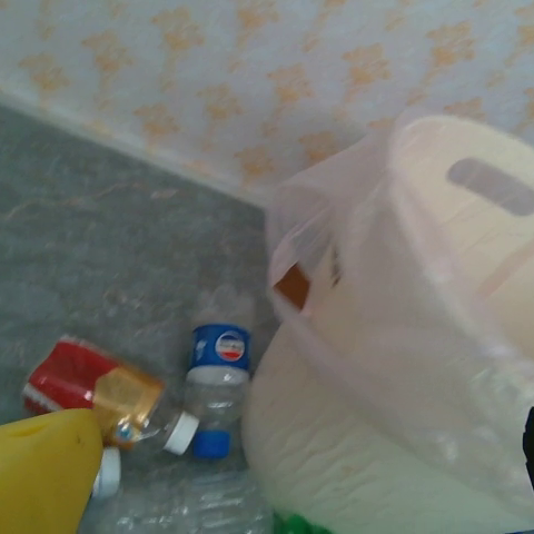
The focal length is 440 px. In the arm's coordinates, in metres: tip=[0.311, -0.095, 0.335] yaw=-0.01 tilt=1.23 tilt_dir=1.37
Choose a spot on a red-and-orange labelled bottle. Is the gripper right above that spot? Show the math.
Red-and-orange labelled bottle: at (92, 384)
Where the gripper would land: below the image
Error right in the image ~ -0.051 m
Error up in the image ~ 0.118 m
Image right, in the arm's axes = (cos(yaw), sin(yaw)) = (cos(-0.01), sin(-0.01)) = (1.000, -0.010)
Image up, in the arm's axes = (-sin(yaw), cos(yaw)) = (0.010, 1.000)
Move = error right * image right + error up * image up = -0.051 * (1.000, -0.010) + 0.118 * (0.010, 1.000) = (-0.050, 0.119) m
Goal = tip + move = (0.311, -0.095) + (-0.050, 0.119) = (0.261, 0.024) m
Distance to move = sqrt((-0.050)**2 + 0.119**2) = 0.129 m
Lined up (within 0.02 m)? 0.129 >= 0.02, so no
